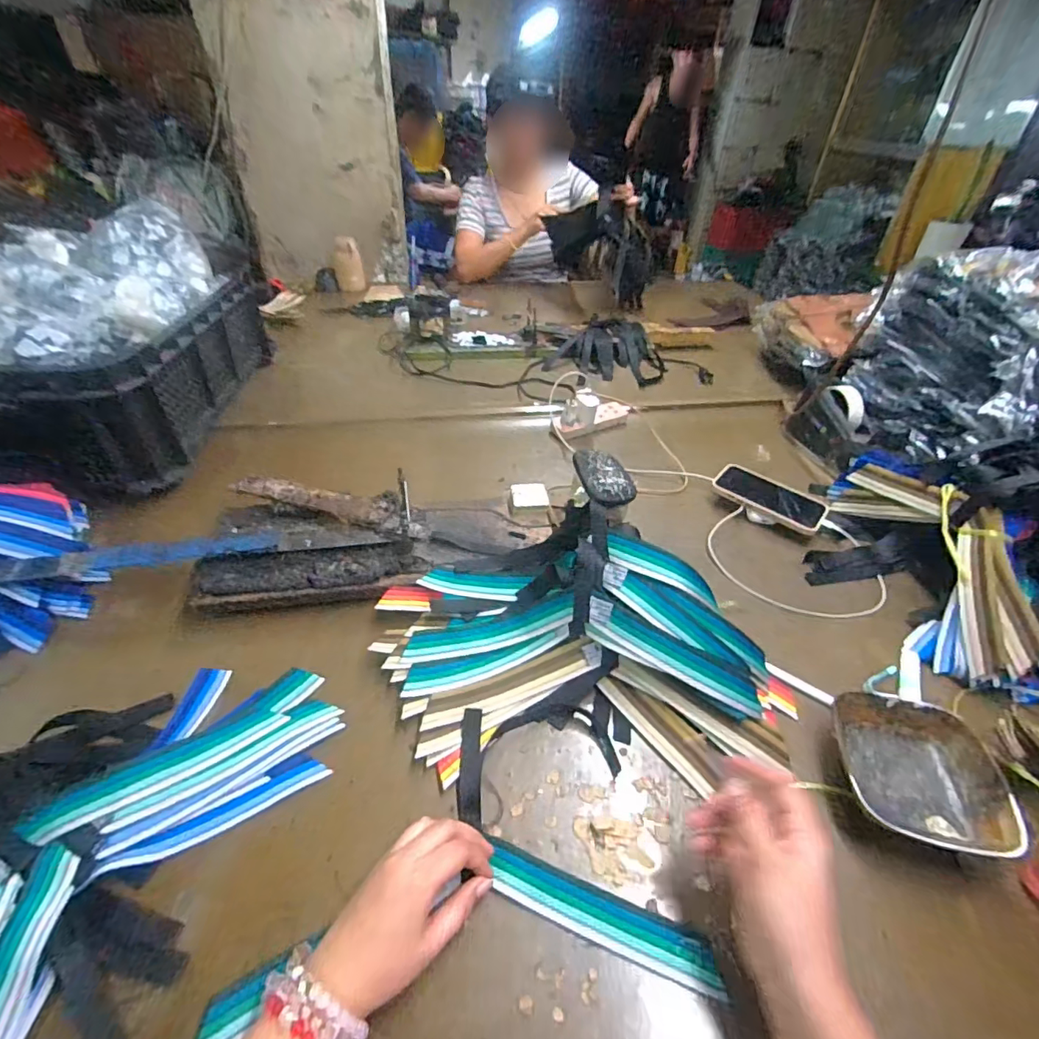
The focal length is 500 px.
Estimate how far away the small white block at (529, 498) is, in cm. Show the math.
Edges: (508, 498), (549, 498)
Physical size ≈ 5.5 cm
Size in the image = 549 - 508 = 41 px
Distance = focal length * physical size / size in the image = 500 * 5.5 / 41 = 67.1 cm
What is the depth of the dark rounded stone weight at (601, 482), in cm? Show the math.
Edges: (574, 453), (633, 500)
Physical size ≈ 8.9 cm
Size in the image = sqrt((633 - 574)^2 + (500 - 453)^2) = 75 px
Distance = focal length * physical size / size in the image = 500 * 8.9 / 75 = 59.3 cm
